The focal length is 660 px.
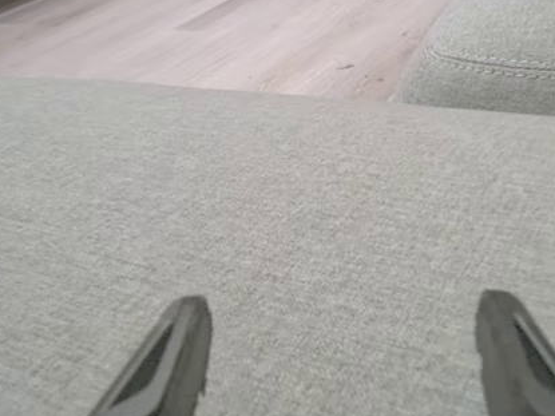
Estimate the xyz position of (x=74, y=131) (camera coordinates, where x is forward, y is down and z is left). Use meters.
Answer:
(0.269, -0.029, 0.079)

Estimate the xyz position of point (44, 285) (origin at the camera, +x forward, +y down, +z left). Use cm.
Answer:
(16.5, 1.9, 5.6)

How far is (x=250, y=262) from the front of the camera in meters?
0.16

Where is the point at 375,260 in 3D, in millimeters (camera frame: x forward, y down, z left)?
(151, 12, -23)

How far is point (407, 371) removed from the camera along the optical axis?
0.390 ft

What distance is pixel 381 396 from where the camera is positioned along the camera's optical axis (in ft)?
0.38

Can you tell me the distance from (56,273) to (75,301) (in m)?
0.02

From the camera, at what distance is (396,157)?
7.98 inches

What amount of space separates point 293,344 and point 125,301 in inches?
1.77

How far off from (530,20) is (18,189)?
0.997 ft

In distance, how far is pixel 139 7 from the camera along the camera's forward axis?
1.98m

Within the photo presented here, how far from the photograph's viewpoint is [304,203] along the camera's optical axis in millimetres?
182

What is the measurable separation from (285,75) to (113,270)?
119.9 cm

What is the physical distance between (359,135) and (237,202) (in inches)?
2.22

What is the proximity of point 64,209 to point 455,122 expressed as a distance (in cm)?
12.8

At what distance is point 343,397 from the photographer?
0.379 feet

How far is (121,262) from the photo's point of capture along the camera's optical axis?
16.8 centimetres

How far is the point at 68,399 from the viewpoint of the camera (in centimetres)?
12.9
